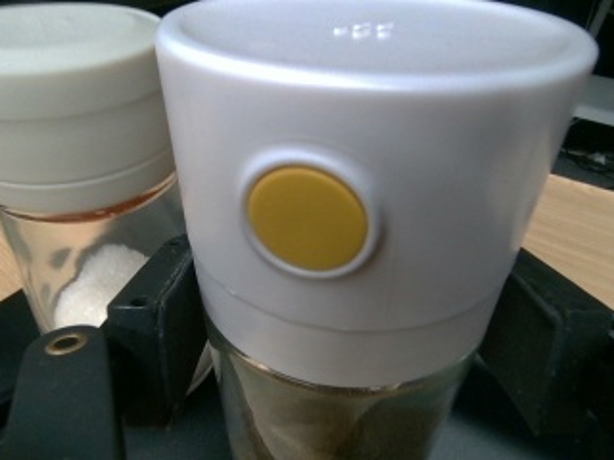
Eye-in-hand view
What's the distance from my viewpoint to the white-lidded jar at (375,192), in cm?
3.8 cm
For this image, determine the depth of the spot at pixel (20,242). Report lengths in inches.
4.4 in
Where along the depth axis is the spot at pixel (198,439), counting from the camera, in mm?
158 mm
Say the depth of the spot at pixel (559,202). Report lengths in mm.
325 mm
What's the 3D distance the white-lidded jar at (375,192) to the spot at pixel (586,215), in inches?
13.3 in
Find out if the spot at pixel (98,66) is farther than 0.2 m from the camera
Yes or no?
no
